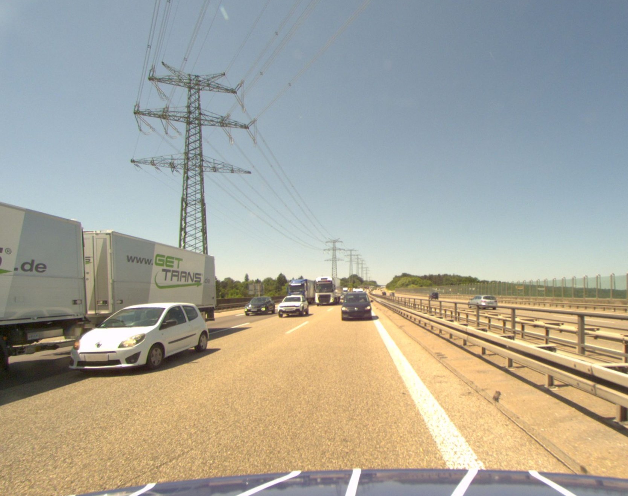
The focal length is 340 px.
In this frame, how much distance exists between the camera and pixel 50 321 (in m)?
8.68

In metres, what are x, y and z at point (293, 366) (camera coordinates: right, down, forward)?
(-0.46, 2.80, 7.99)

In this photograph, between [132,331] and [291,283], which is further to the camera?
[291,283]

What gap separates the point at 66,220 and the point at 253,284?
48400 mm

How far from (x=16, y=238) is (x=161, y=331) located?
11.3ft

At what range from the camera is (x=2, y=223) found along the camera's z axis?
799cm

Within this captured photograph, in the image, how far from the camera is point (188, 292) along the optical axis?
15092 millimetres

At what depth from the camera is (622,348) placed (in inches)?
208

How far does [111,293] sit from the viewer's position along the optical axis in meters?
10.5

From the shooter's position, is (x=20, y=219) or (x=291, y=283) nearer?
(x=20, y=219)

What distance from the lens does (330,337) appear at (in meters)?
12.9

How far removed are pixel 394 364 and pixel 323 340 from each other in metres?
4.91

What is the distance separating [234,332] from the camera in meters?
16.5

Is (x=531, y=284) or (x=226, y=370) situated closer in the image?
(x=226, y=370)

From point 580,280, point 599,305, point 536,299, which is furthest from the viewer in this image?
point 536,299

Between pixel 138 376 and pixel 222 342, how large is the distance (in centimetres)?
526

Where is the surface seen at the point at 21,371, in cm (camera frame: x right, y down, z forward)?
(-722, 314, 924)

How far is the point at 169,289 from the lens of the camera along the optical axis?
1377cm

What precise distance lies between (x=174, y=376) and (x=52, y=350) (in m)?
4.29

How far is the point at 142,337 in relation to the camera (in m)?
7.82

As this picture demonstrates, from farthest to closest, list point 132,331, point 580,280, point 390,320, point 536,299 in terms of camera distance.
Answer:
1. point 536,299
2. point 580,280
3. point 390,320
4. point 132,331

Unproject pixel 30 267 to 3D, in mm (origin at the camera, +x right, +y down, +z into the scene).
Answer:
(-6016, 500, 8271)

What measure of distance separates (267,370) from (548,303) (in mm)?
42616
